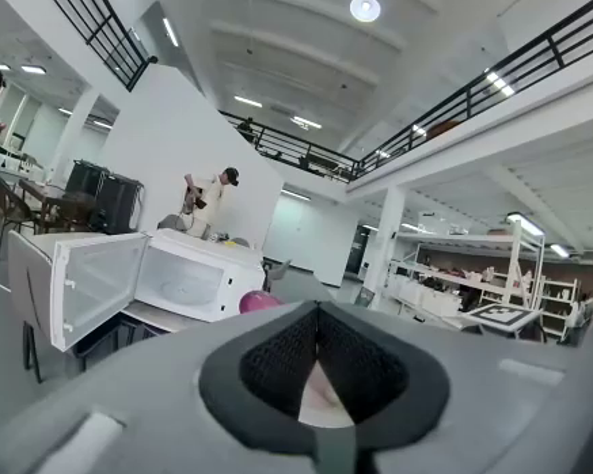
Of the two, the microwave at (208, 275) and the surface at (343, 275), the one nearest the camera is the microwave at (208, 275).
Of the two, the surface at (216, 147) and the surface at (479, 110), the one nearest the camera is the surface at (479, 110).
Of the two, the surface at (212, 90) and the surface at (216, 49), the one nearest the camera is the surface at (216, 49).
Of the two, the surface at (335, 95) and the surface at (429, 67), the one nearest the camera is the surface at (429, 67).
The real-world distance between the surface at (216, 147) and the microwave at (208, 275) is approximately 3.26 m.
